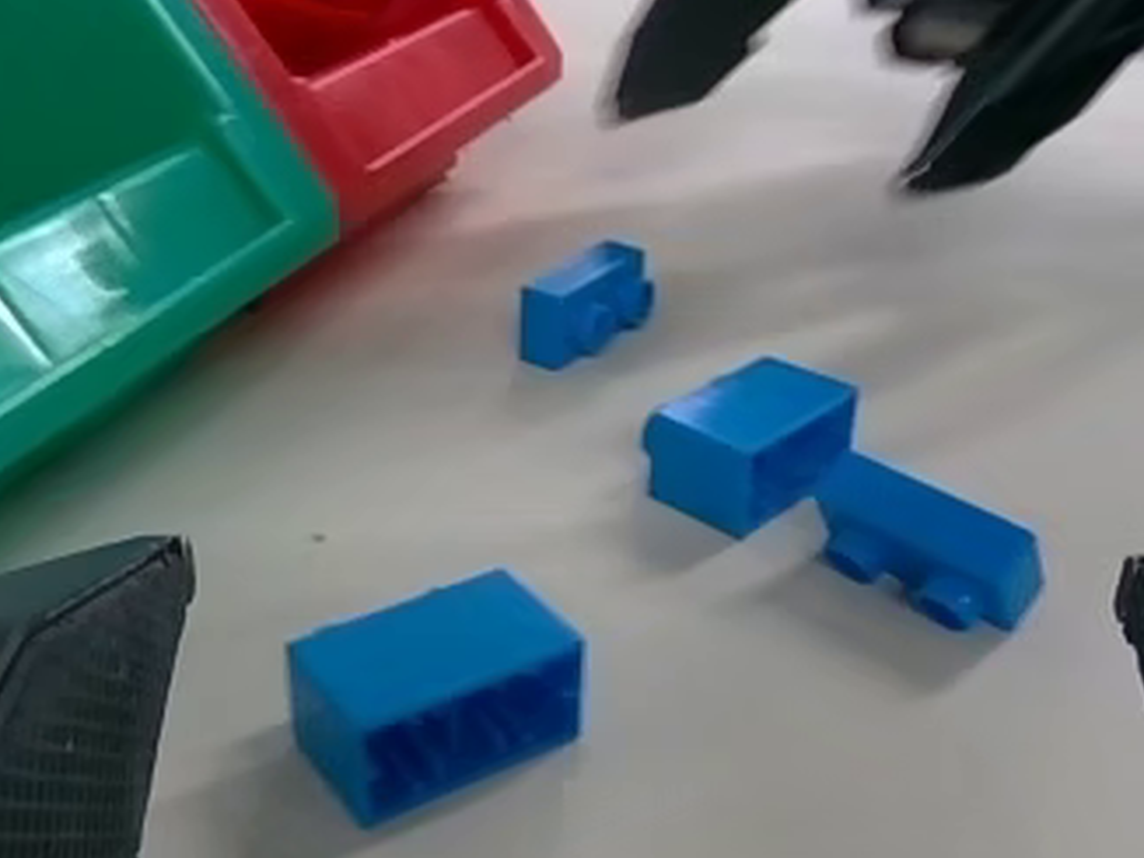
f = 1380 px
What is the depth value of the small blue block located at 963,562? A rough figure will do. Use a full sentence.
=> The camera is separated from the small blue block located at 963,562 by 20 cm.
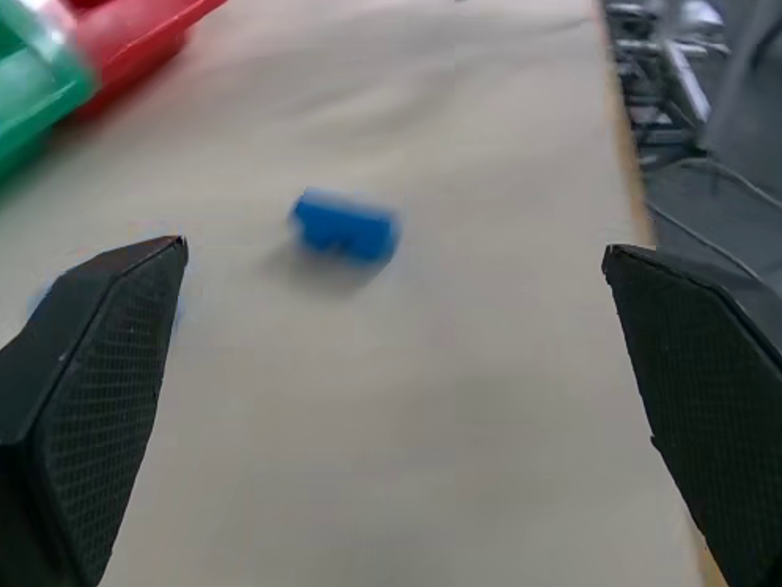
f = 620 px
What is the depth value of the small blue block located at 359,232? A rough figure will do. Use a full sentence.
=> The camera is separated from the small blue block located at 359,232 by 20 cm.
